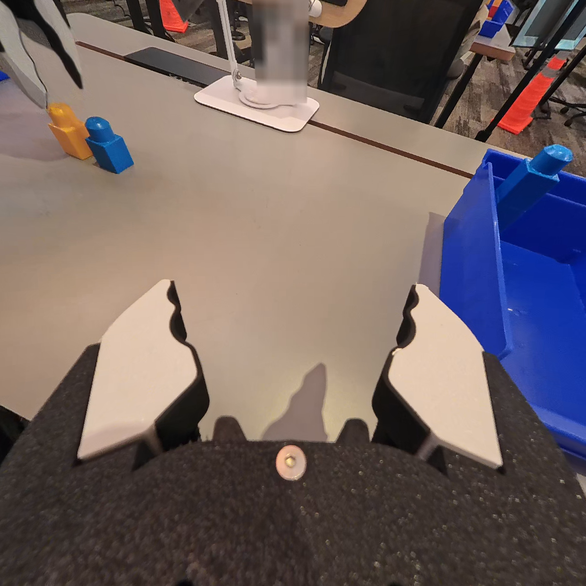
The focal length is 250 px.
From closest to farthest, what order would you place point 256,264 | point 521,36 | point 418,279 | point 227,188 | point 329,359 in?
point 329,359
point 256,264
point 418,279
point 227,188
point 521,36

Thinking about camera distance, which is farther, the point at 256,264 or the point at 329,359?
the point at 256,264

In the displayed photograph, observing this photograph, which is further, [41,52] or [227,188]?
[41,52]

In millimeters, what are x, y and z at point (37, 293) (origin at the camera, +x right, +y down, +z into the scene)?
(-249, 0, 239)

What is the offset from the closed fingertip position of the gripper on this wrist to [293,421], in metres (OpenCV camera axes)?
(0.000, 0.119, 0.065)

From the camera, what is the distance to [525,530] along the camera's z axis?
4.4cm

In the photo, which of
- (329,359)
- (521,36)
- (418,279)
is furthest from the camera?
(521,36)

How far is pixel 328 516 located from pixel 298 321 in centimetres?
21.7

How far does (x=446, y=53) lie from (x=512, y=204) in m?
0.981

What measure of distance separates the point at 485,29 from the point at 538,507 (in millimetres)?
1939

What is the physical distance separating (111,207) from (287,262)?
23.2 centimetres

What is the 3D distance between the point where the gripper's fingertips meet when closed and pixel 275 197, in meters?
0.255

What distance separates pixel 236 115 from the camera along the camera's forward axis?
47.0cm

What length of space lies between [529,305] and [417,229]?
0.166 meters

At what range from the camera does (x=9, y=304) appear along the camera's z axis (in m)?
0.230

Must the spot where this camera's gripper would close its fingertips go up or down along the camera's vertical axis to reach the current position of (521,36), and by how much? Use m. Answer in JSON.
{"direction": "up", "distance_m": 0.760}

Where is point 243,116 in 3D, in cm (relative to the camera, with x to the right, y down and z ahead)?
(-9.4, -33.6, 46.7)

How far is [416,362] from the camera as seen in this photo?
7.6 centimetres

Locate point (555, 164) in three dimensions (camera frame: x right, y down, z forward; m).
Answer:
(0.260, -0.128, 0.244)

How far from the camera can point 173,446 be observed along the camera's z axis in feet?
0.213

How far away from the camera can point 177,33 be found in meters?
2.841

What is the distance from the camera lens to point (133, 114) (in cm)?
42.8

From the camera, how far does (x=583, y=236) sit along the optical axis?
0.326m

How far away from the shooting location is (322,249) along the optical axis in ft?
1.043

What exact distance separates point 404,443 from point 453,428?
14 millimetres

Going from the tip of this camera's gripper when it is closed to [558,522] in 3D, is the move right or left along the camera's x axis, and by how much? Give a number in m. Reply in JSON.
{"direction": "right", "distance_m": 0.049}

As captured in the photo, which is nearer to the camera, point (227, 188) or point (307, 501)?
point (307, 501)
